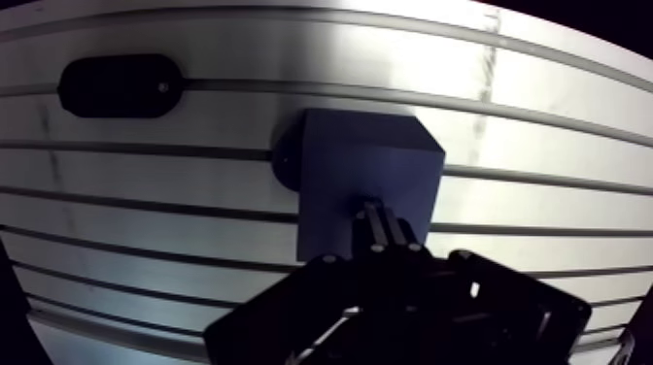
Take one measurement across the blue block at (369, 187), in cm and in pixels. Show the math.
True size ≈ 7.2 cm
Opposite edges: (300, 184), (436, 191)
Size in pixels = √((436 - 300)² + (191 - 184)²) = 136 px
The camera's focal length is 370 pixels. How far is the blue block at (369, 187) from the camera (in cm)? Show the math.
Distance = focal length · true size / size in pixels = 370 · 7.2 / 136 = 19.6 cm
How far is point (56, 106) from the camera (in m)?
0.25
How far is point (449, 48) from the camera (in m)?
0.22
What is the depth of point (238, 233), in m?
0.29
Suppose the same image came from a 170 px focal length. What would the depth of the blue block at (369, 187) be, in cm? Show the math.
Distance = focal length · true size / size in pixels = 170 · 7.2 / 136 = 9.0 cm
